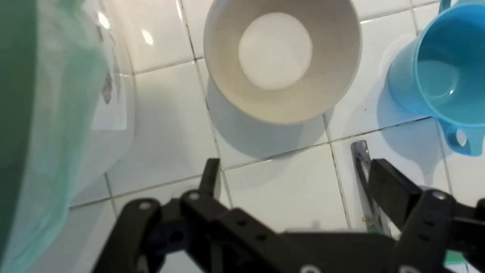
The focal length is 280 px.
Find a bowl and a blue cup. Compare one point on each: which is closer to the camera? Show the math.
Bowl: at (288, 104), depth: about 24.9 cm
Blue cup: at (437, 69), depth: about 27.9 cm
Depths: 24.9 < 27.9
Closer to the camera: bowl
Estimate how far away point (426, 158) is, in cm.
28.6
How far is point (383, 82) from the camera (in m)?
0.282
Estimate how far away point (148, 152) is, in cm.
27.4
